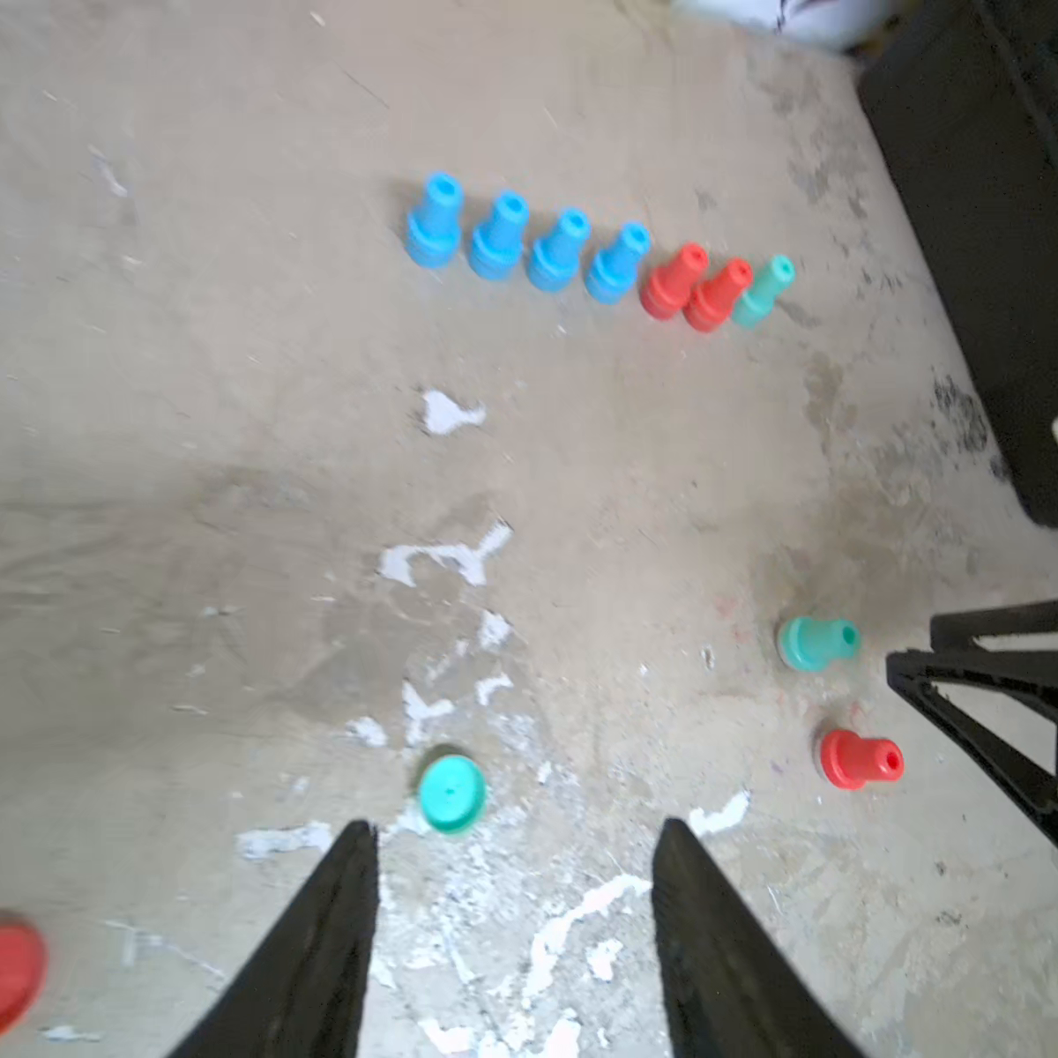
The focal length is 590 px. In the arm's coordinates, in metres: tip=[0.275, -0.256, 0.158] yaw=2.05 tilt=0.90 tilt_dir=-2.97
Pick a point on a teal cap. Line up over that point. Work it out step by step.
Teal cap: pixel (455, 787)
Spot straight below the gripper: (382, 807)
Error right in the image ≈ 0.027 m
Error up in the image ≈ 0.006 m
Image right, in the arm's axes = (cos(yaw), sin(yaw)) = (cos(2.05), sin(2.05)) = (-0.461, 0.887)
Image up, in the arm's axes = (-sin(yaw), cos(yaw)) = (-0.887, -0.461)
Move = error right * image right + error up * image up = 0.027 * (-0.461, 0.887) + 0.006 * (-0.887, -0.461) = (-0.018, 0.021) m
Target = tip + move = (0.275, -0.256) + (-0.018, 0.021) = (0.257, -0.235) m
Length of the move = sqrt((-0.018)^2 + 0.021^2) = 0.028 m
Lined up already (within 0.02 m)? 0.028 >= 0.02, so no
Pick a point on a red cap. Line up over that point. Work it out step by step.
Red cap: pixel (714, 295)
Spot straight below the gripper: (382, 807)
Error right in the image ≈ 0.160 m
Error up in the image ≈ 0.248 m
Image right, in the arm's axes = (cos(yaw), sin(yaw)) = (cos(2.05), sin(2.05)) = (-0.461, 0.887)
Image up, in the arm's axes = (-sin(yaw), cos(yaw)) = (-0.887, -0.461)
Move = error right * image right + error up * image up = 0.160 * (-0.461, 0.887) + 0.248 * (-0.887, -0.461) = (-0.294, 0.028) m
Target = tip + move = (0.275, -0.256) + (-0.294, 0.028) = (-0.019, -0.228) m
Length of the move = sqrt((-0.294)^2 + 0.028^2) = 0.295 m
Lined up already (within 0.02 m)? 0.295 >= 0.02, so no
